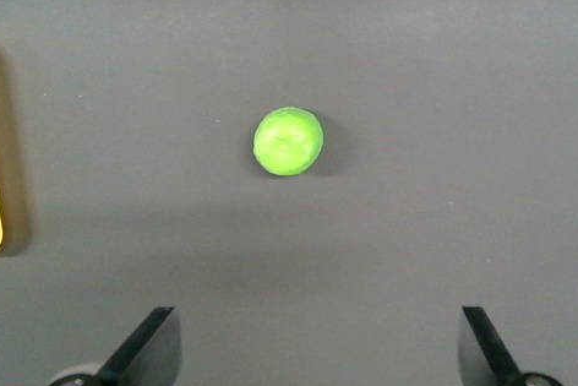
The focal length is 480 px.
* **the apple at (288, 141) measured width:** 72 mm
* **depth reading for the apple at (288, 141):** 493 mm
